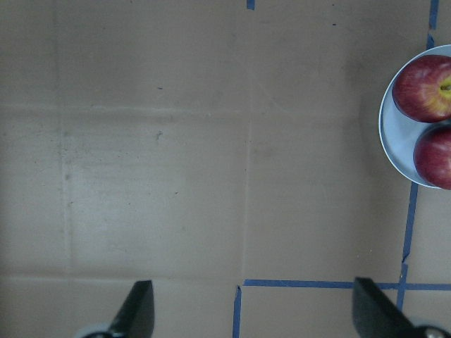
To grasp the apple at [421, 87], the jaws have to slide right.
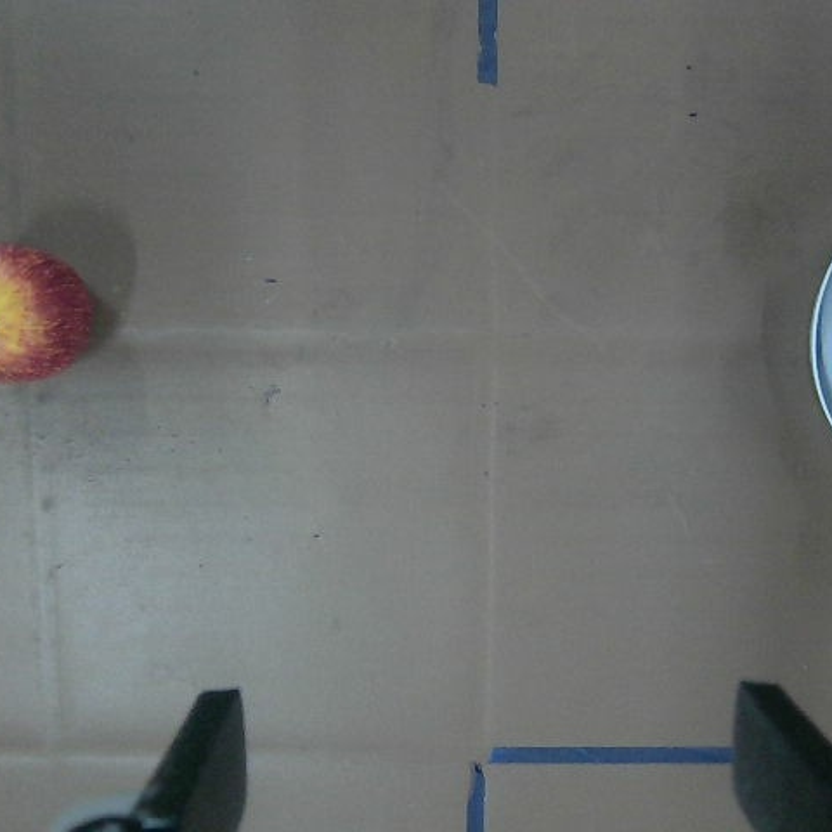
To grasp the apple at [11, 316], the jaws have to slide left.
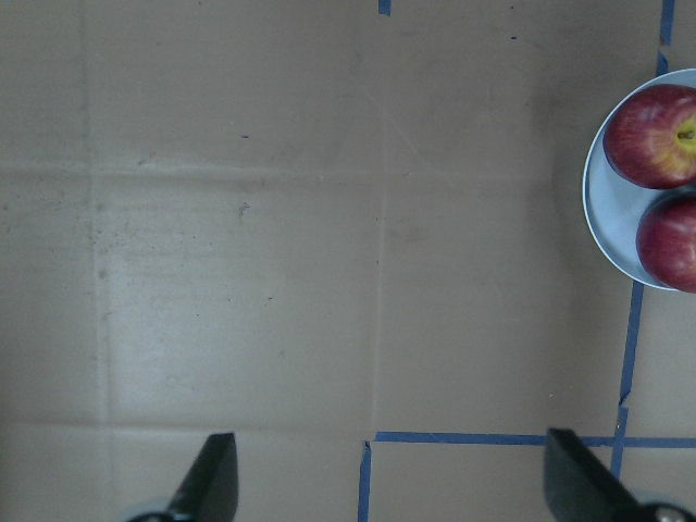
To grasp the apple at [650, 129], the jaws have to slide right.
